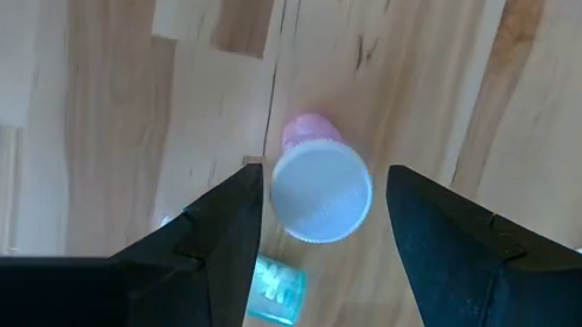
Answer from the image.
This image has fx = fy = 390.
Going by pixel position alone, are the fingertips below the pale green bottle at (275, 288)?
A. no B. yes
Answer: A
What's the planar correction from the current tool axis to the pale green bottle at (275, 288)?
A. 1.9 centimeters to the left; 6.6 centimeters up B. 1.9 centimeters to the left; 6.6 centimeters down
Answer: B
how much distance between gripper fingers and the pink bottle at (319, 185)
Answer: 1.2 centimeters
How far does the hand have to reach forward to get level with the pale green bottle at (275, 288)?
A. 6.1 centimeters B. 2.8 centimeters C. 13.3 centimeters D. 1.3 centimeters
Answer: B
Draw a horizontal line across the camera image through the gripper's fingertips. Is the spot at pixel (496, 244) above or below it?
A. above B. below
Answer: B
